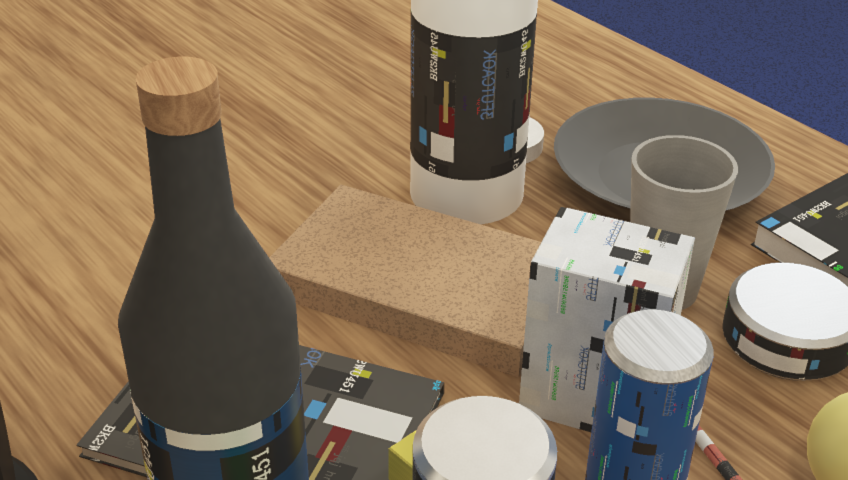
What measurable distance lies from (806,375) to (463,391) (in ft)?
0.707

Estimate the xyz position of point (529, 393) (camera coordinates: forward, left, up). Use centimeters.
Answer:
(70.5, -6.4, -9.2)

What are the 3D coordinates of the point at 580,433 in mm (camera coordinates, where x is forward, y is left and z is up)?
(704, -94, -116)

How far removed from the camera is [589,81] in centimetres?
105.2

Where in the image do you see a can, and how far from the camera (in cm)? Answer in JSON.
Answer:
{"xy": [788, 321], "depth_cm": 73.5}

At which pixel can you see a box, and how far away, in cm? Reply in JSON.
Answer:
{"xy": [413, 275], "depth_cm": 78.3}

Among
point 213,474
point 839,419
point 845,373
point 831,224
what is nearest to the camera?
point 213,474

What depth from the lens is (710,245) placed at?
76.7cm

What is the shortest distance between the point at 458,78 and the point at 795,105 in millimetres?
2193

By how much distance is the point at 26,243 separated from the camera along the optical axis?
0.850 m

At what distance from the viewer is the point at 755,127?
3.251ft

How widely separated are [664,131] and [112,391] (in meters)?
0.495

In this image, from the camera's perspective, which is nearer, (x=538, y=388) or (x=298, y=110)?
(x=538, y=388)

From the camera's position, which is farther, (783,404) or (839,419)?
(783,404)

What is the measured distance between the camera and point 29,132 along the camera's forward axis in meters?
0.973

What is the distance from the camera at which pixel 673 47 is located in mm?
3038

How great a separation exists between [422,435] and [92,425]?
251 millimetres

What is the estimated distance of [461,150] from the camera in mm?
835

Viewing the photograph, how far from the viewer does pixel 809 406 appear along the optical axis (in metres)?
0.724
